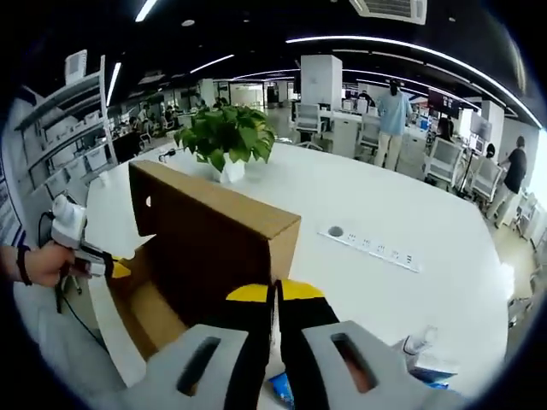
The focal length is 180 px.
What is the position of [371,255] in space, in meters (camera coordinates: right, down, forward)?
(0.226, 0.126, 0.364)

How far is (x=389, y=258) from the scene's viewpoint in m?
0.350

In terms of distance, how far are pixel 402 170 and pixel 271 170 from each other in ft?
7.914

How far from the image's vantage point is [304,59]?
4.015 meters

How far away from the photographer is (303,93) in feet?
15.196

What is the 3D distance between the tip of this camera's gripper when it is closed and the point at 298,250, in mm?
277

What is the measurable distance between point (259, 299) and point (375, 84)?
279.80 inches

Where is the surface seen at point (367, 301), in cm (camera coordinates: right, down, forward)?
(17.8, 18.9, 27.2)

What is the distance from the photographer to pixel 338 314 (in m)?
0.260

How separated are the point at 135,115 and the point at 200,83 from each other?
2.456 meters

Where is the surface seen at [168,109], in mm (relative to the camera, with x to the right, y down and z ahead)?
(-3494, -3063, 4675)

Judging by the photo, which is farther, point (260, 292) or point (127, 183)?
point (127, 183)

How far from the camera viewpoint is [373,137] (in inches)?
97.73

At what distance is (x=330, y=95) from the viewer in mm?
4237

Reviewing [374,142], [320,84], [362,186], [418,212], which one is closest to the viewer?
[418,212]

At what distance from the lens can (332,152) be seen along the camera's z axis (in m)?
2.943

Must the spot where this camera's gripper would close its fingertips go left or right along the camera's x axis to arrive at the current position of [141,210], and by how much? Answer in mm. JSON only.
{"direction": "left", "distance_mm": 252}

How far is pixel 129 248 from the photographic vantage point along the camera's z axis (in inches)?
15.09

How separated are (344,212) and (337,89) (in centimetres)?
526.5

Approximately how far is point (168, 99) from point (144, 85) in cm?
106.6

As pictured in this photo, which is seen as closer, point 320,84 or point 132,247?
point 132,247

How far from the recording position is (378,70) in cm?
386.7

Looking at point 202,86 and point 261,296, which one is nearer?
point 261,296

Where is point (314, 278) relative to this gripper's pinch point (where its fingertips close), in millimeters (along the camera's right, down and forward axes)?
(68, 99, 204)

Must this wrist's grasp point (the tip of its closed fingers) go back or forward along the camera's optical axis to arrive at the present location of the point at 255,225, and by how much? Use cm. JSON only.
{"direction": "back", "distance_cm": 3.5}

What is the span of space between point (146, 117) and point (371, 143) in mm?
6120

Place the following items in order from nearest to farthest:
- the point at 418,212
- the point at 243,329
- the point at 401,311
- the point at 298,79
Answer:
1. the point at 243,329
2. the point at 401,311
3. the point at 418,212
4. the point at 298,79
